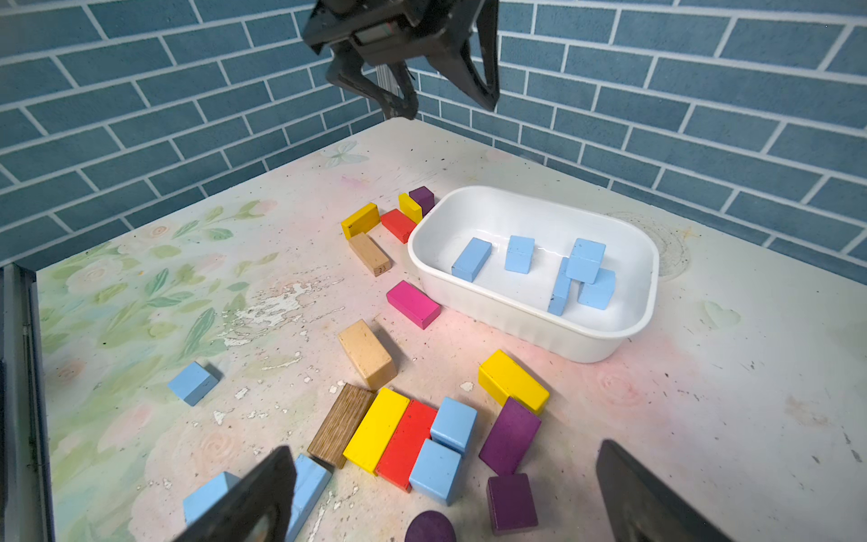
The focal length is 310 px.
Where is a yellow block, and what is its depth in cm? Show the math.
Pixel: (368, 443)
Endpoints: (361, 422), (391, 437)
Apparent span = √((391 - 361)² + (437 - 422)²) = 34 px
Physical span ≈ 2.8 cm
Distance = focal length · physical span / apparent span = 310 · 2.8 / 34 = 25.5 cm
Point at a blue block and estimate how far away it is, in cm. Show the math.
Pixel: (194, 382)
Endpoints: (181, 371), (204, 395)
Apparent span = √((204 - 181)² + (395 - 371)²) = 33 px
Physical span ≈ 3.4 cm
Distance = focal length · physical span / apparent span = 310 · 3.4 / 33 = 31.9 cm
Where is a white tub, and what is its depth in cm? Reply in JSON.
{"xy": [570, 330], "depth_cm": 26.6}
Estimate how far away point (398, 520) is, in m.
0.229
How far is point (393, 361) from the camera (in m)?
0.290
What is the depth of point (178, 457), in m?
0.265
